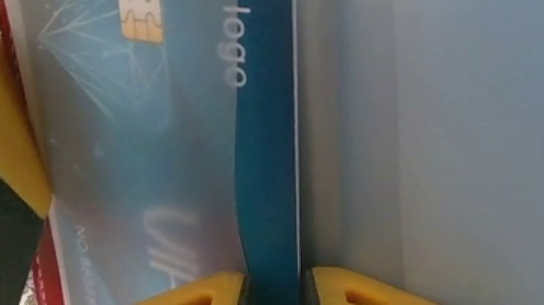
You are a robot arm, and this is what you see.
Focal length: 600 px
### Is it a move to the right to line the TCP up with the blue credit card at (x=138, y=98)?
no

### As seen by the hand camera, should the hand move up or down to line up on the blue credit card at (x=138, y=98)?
up

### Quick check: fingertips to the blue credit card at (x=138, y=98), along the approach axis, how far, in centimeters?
about 1.9 cm

